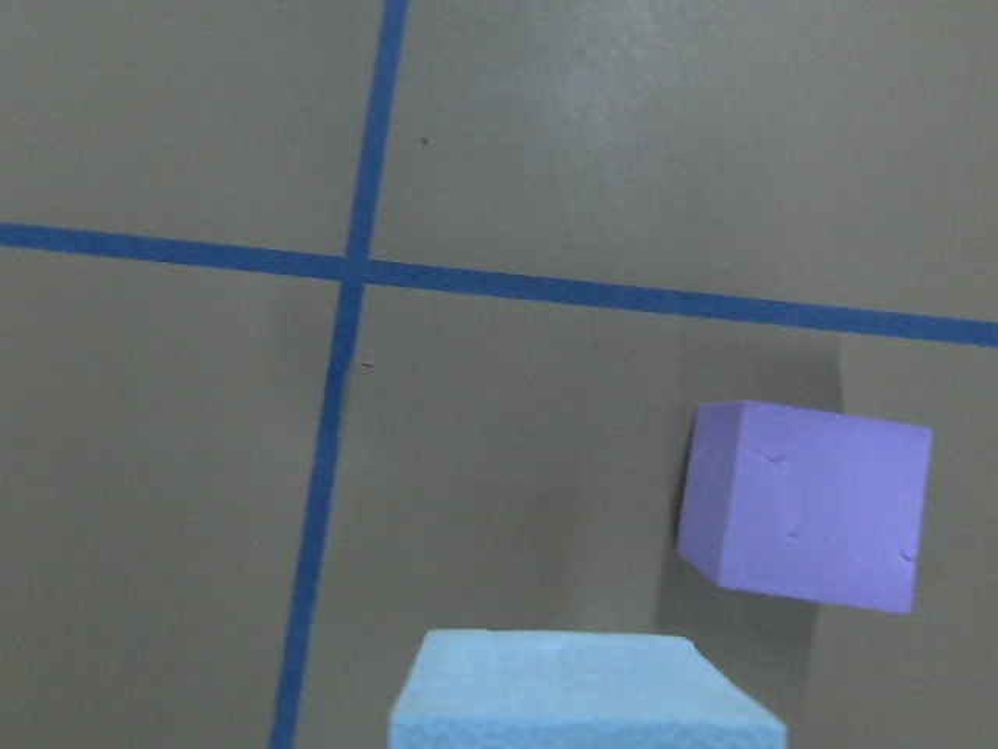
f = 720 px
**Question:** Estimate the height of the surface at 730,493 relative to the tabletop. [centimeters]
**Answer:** 5.9

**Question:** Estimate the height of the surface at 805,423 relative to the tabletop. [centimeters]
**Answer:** 6.1

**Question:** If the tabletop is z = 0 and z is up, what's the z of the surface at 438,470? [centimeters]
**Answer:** 0.0

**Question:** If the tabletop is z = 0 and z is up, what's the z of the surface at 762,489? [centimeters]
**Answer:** 6.1

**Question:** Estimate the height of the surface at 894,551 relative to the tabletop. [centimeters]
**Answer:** 6.1

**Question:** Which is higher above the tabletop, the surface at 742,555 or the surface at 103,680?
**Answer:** surface at 742,555

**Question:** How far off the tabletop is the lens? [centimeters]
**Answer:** 28.3

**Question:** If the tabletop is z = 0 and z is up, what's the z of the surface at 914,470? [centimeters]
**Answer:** 6.1

